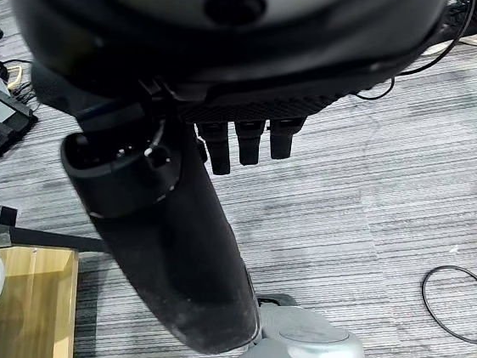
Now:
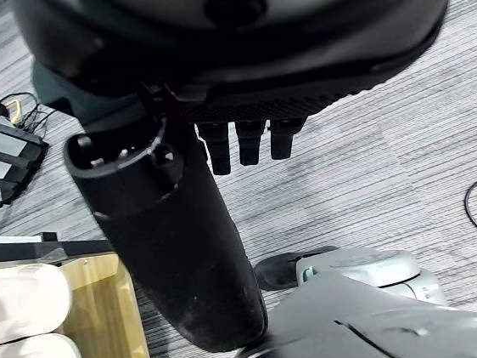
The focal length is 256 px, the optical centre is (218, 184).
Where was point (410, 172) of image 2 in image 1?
[377, 242]
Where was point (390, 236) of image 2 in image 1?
[344, 300]
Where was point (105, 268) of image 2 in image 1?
[53, 262]
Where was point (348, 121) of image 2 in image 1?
[332, 177]
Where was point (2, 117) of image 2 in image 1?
[0, 79]
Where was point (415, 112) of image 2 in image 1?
[395, 186]
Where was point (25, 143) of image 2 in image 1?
[13, 111]
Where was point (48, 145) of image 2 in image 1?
[37, 120]
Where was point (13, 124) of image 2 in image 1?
[8, 89]
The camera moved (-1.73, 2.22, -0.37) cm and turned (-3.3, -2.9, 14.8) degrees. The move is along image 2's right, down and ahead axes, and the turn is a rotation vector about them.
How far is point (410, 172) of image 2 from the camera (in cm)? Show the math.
Same point in image 1: (377, 242)
Lens distortion: small
Corrected for the turn = (377, 242) rotated by (3.3, 2.9, -14.8) degrees = (402, 183)
Shift in y = 183 - 172 = 11 px
Pixels from centre = 183 - 184 = -1 px
Depth = (focal length * move down - pixels from centre * move ahead) / shift = (256 * 2.22 - (-1) * (-0.37)) / 11 = (568.32 - 0.37) / 11 = 567.95 / 11 = 51.6 cm
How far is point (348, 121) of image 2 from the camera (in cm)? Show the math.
Same point in image 1: (332, 177)
Lens distortion: small
Corrected for the turn = (332, 177) rotated by (3.3, 2.9, -14.8) degrees = (341, 130)
Shift in y = 130 - 121 = 9 px, too small to triangulate
Depth by eye: about 57.1 cm
